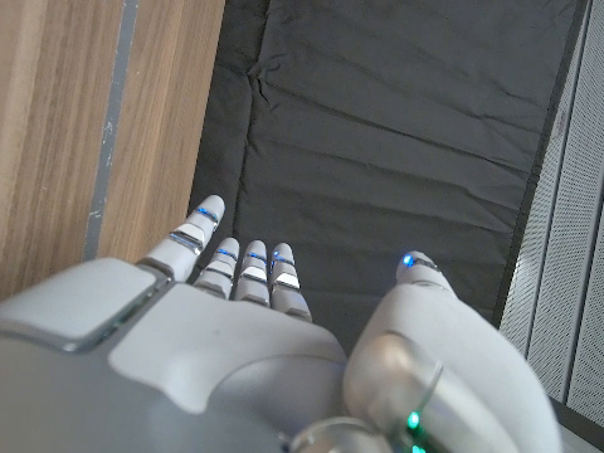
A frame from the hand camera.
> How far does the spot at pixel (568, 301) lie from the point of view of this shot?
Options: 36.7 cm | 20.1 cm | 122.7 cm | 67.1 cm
122.7 cm
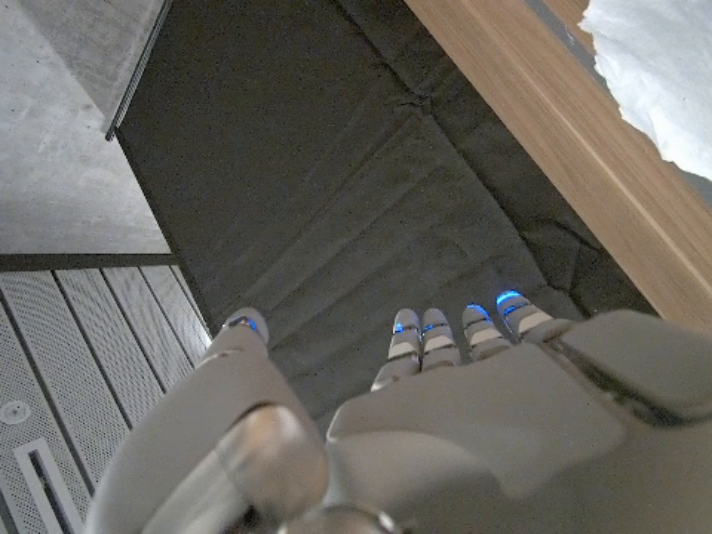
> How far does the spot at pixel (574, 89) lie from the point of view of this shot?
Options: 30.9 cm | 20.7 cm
30.9 cm
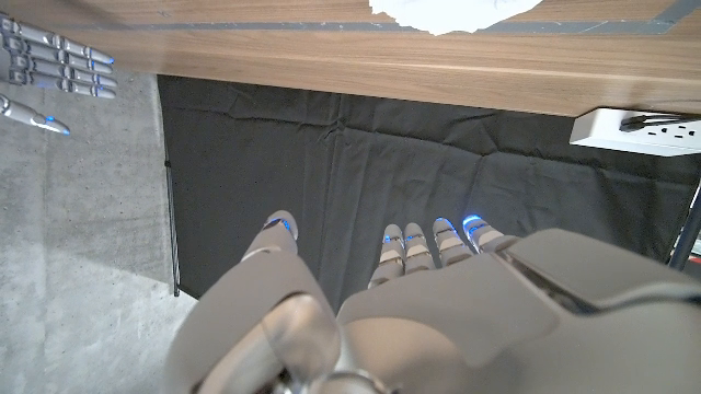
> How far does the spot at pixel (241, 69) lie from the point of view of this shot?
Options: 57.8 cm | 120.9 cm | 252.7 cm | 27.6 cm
57.8 cm
